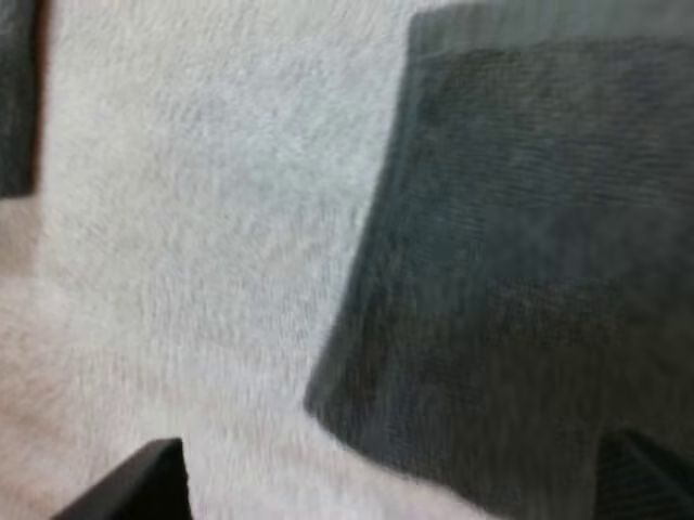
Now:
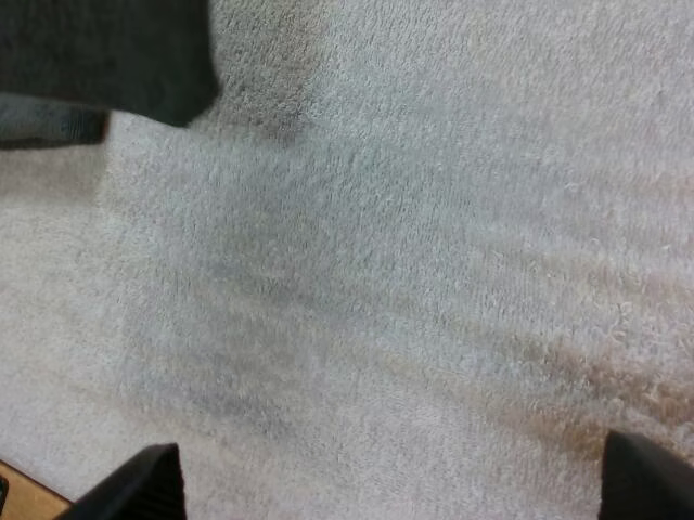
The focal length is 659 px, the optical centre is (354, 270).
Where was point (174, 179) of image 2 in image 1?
[124, 243]
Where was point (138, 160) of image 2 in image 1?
[78, 218]
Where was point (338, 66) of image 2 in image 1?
[323, 87]
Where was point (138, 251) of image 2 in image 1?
[90, 338]
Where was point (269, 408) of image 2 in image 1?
out of view
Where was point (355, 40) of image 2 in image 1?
[342, 49]
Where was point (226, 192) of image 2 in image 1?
[190, 262]
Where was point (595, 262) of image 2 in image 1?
out of view
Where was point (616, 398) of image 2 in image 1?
out of view
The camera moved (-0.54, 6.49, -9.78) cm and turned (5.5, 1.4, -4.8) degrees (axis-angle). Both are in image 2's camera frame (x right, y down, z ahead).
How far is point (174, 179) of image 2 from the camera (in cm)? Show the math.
Match in image 1: (124, 243)
Lens distortion: small
With the camera's turn undone = (124, 243) rotated by (-5.5, -1.4, 4.8) degrees = (106, 286)
Parallax in y = 286 − 179 = 107 px
Pixels from centre = 286 − 270 = 16 px
Depth = (focal length × move down − pixels from centre × move ahead) ÷ parallax = (659 × 6.49 − 16 × (-9.78)) ÷ 107 = (4276.91 − (-156.48)) ÷ 107 = 4433.39 ÷ 107 = 41.4 cm
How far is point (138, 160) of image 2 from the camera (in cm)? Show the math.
Match in image 1: (78, 218)
Lens distortion: small
With the camera's turn undone = (78, 218) rotated by (-5.5, -1.4, 4.8) degrees = (63, 257)
Parallax in y = 257 − 160 = 97 px
Pixels from centre = 257 − 270 = -13 px
Depth = (focal length × move down − pixels from centre × move ahead) ÷ parallax = (659 × 6.49 − (-13) × (-9.78)) ÷ 97 = (4276.91 − 127.14) ÷ 97 = 4149.77 ÷ 97 = 42.8 cm
